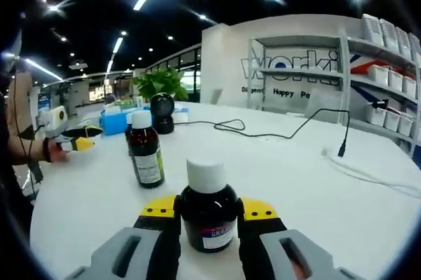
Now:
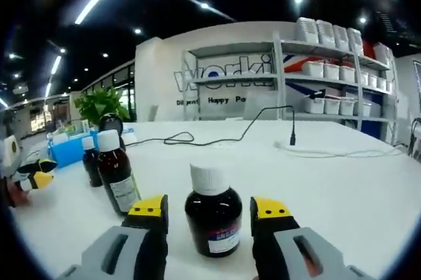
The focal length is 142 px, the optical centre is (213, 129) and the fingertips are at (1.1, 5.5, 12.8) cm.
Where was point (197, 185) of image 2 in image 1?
[192, 181]
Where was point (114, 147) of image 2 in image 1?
[145, 126]
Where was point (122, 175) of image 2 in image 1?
[149, 150]
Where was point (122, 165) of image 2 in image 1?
[150, 142]
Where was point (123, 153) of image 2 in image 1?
[154, 132]
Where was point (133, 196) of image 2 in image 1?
[154, 171]
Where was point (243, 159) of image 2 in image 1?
[283, 159]
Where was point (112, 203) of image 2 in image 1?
[136, 173]
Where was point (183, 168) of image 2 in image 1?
[221, 155]
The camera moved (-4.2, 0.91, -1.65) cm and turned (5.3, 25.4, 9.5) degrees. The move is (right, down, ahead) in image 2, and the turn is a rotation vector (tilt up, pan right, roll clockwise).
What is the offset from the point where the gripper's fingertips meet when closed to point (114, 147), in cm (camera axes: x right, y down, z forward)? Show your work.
In image 1: (145, 126)
Lens distortion: too large to triangulate
Depth: about 13.8 cm
Right of the camera: about -11.8 cm
Down from the camera: about 2.2 cm
Offset = (right, down, depth) - fingertips = (-11.8, 2.2, 13.8) - (1.1, 5.5, 12.8) = (-12.9, -3.3, 1.0) cm
Is that point where the fingertips would close? no
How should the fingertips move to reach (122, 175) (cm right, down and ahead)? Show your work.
In image 1: (149, 150)
Lens distortion: too large to triangulate
Depth: about 13.8 cm
Right of the camera: about -10.9 cm
Down from the camera: about 5.5 cm
Offset = (right, down, depth) - fingertips = (-10.9, 5.5, 13.8) - (1.1, 5.5, 12.8) = (-12.0, 0.0, 1.0) cm
Is that point where the fingertips would close? no
